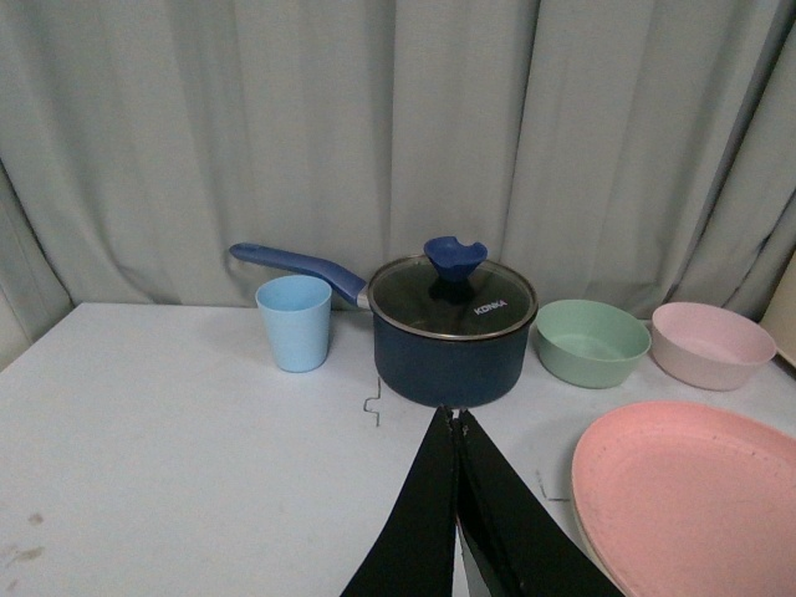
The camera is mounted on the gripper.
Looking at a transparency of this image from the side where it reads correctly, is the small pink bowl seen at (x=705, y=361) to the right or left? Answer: right
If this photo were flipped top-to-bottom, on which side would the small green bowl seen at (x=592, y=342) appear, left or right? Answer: right
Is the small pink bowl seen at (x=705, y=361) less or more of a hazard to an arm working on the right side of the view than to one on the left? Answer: more
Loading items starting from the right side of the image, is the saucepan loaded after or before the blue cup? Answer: before
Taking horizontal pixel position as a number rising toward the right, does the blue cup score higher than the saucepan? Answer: no
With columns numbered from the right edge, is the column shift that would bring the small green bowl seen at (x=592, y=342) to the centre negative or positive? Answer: positive
